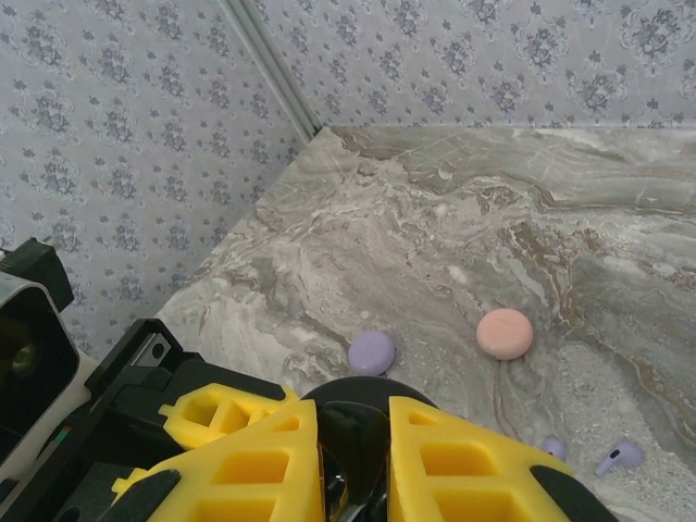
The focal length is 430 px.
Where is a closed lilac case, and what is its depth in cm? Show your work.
Position in the image: (372, 352)
Edges: (347, 352), (396, 352)
Size in pixels = 396 − 347 = 49 px
Actual size ≈ 5.1 cm
Distance from the camera = focal length × actual size ÷ size in pixels = 430 × 5.1 ÷ 49 = 44.8 cm
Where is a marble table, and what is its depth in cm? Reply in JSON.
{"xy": [435, 239], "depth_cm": 51.9}
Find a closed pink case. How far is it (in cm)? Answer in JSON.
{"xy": [505, 333], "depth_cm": 38.1}
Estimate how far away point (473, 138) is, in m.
0.615
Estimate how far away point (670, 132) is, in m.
0.466
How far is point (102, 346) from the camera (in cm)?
69.5
